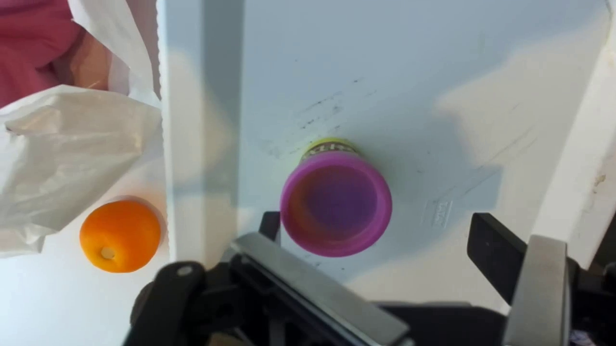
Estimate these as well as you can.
distance from the Play-Doh tub located at (335, 204) to the orange fruit located at (121, 235) is roughly 277 mm
The real width of the Play-Doh tub located at (335, 204) is roughly 51 mm.
The orange fruit located at (121, 235) lies at roughly 352 mm from the camera.
The Play-Doh tub located at (335, 204) appears at a camera distance of 166 mm.
